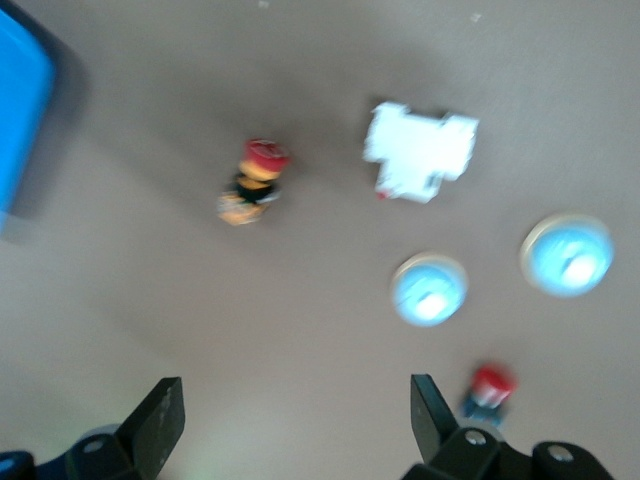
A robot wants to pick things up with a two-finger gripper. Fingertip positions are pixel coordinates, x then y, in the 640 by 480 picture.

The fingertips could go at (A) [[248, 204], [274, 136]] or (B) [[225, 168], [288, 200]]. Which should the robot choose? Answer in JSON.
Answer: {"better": "B", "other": "finger_hits_object"}

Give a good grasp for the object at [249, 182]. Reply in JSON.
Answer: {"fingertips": [[230, 167], [284, 200]]}

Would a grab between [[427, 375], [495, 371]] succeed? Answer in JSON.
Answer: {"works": false, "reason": "finger_hits_object"}

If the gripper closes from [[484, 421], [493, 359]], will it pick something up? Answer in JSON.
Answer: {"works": true}

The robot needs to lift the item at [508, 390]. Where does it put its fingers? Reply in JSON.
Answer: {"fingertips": [[452, 396], [519, 389]]}

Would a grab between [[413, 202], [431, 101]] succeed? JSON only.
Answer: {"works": true}

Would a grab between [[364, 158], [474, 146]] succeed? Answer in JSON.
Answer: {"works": true}

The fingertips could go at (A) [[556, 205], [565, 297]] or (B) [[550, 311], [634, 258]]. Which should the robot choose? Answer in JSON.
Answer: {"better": "A", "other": "misses"}

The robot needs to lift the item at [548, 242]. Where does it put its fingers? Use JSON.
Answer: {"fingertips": [[521, 279], [606, 225]]}

